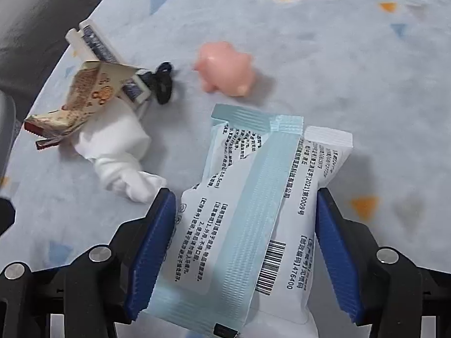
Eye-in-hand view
**Determine the physical width of the pink toy pig.**
about 1.7 inches

**Estimate the distance between the camera and the pink toy pig.**
about 7.9 inches

**Find the distance between the beige snack wrapper and the camera.**
about 7.6 inches

